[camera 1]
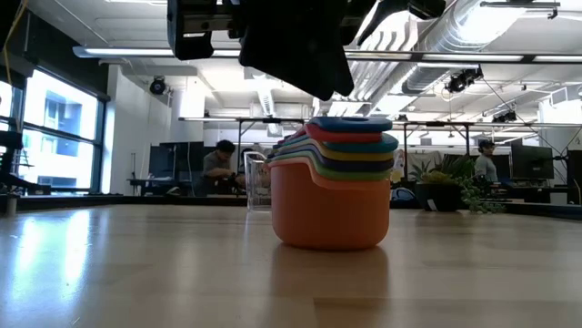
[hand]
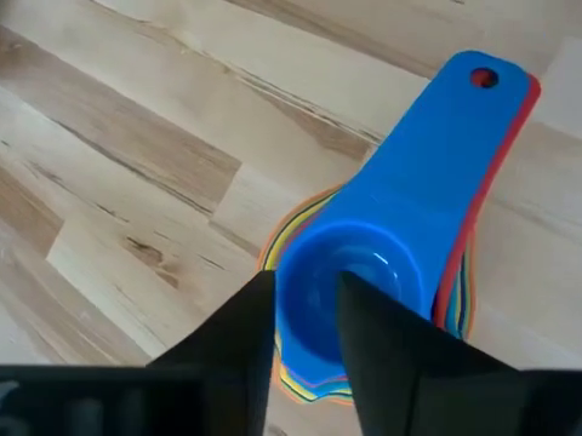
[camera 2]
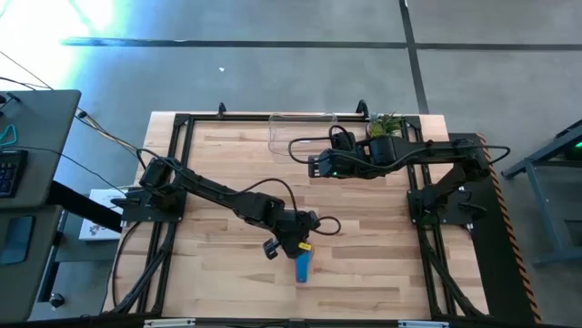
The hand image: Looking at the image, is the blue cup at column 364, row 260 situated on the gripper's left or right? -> Right
